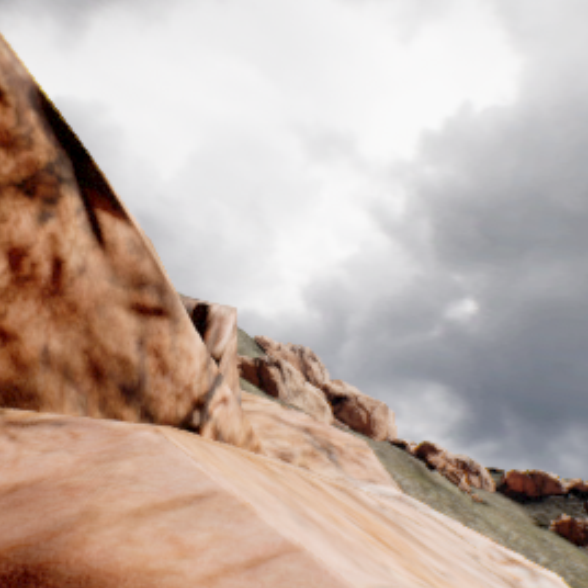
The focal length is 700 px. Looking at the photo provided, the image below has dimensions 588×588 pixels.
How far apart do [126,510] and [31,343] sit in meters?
3.62

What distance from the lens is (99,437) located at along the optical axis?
5.14 m

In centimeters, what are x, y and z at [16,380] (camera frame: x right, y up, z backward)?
(-275, -85, -660)

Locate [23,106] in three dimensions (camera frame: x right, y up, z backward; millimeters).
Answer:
(-2899, 1981, -7134)

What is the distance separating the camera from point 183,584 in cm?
293

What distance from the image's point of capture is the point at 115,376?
7.73 meters

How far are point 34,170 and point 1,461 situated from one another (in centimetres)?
358

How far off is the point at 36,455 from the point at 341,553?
7.75 ft

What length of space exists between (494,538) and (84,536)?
8537cm

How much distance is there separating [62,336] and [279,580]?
4898mm

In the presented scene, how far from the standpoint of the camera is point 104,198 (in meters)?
8.00

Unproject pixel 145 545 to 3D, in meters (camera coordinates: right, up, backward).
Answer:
(-0.73, -1.20, -3.30)

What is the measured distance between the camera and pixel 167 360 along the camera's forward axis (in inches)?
337

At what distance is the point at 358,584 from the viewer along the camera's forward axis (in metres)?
4.21

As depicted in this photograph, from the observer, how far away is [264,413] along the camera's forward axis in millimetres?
28560

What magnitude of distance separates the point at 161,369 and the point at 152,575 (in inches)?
218

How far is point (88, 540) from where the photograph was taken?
3354 millimetres

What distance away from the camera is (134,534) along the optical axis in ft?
11.2
